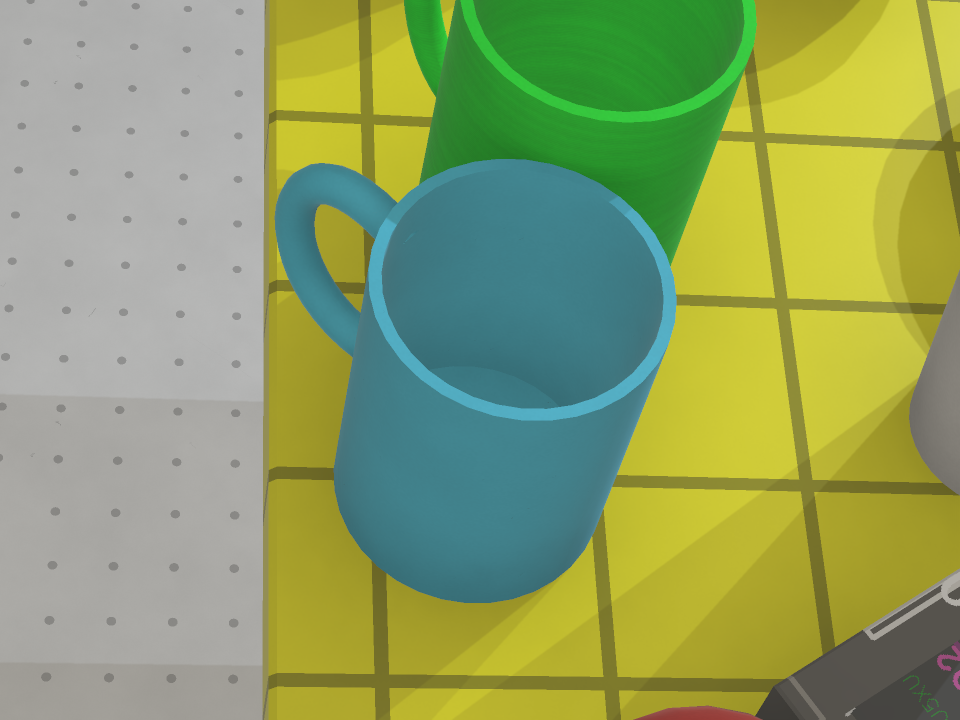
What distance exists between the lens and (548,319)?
581mm

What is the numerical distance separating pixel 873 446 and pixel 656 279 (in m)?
0.120

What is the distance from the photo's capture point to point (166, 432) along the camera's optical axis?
1.455 metres

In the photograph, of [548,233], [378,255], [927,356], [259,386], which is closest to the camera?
[378,255]

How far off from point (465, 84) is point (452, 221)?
1.28 inches

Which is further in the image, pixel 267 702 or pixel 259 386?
pixel 259 386

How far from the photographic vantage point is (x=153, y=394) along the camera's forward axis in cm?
146.8

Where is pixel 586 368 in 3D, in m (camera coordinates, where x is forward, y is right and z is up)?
(0.583, 0.027, -0.002)

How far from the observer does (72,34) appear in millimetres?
1608

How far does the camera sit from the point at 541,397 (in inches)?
23.88

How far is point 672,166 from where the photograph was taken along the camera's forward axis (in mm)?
544

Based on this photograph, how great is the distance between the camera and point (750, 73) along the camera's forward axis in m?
0.679

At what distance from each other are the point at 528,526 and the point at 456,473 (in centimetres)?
3.0

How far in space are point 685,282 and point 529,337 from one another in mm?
66

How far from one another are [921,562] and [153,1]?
3.712ft

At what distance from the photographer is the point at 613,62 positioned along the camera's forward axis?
60.5 centimetres

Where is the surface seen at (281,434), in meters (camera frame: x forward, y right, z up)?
(0.595, -0.051, -0.019)

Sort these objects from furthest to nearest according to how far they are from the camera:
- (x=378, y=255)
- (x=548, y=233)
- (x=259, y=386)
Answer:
1. (x=259, y=386)
2. (x=548, y=233)
3. (x=378, y=255)

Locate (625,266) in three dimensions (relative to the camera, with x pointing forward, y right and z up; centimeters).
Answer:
(54.2, 3.4, 2.2)

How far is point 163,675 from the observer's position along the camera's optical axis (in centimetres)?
137.0

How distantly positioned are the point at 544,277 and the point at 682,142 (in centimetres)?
5.4

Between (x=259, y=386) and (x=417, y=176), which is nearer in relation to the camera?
(x=417, y=176)

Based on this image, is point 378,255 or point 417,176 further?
point 417,176
